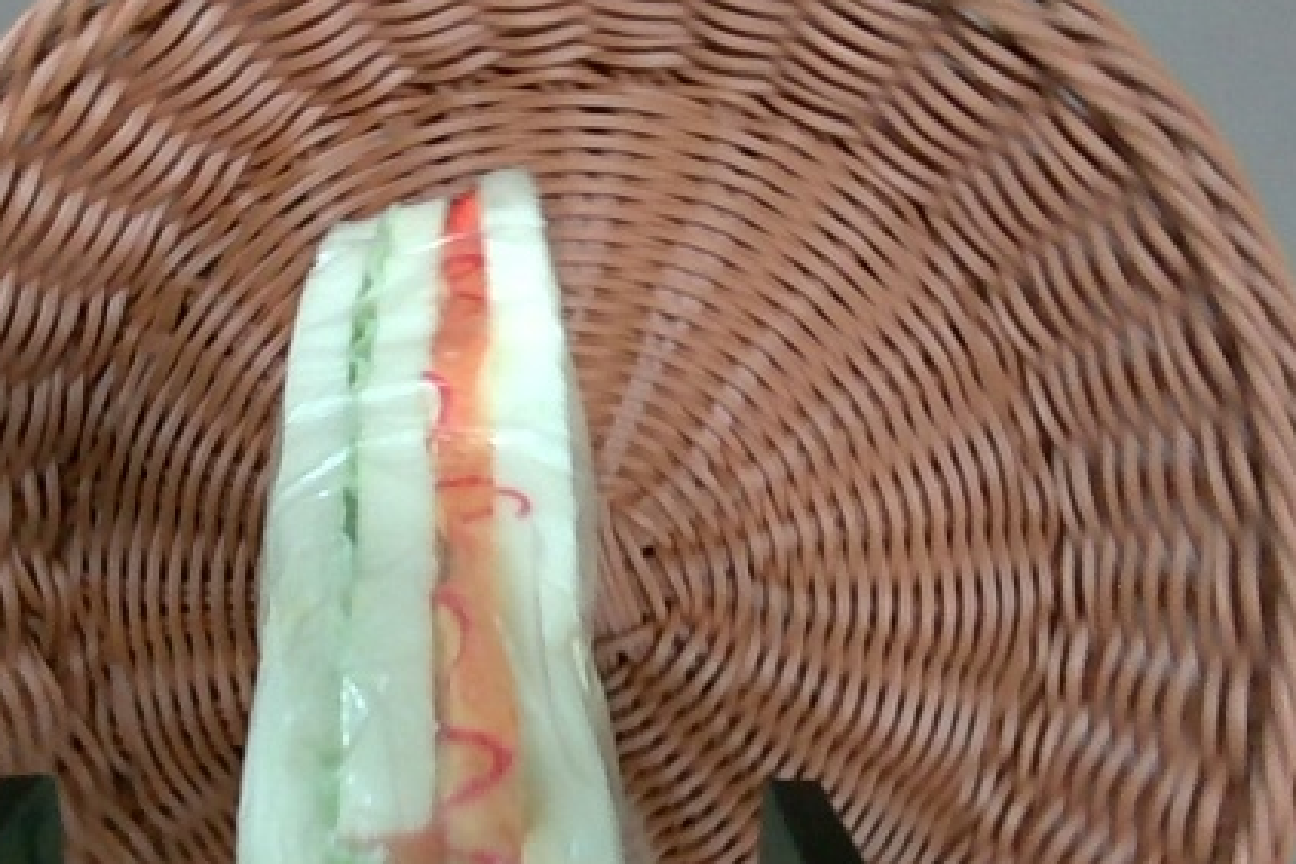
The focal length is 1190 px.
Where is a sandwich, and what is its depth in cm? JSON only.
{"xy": [430, 586], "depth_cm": 17.1}
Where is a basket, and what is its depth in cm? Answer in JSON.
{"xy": [991, 433], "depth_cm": 25.8}
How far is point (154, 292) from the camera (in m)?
0.255
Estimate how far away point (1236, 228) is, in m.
0.215
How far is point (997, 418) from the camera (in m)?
0.258
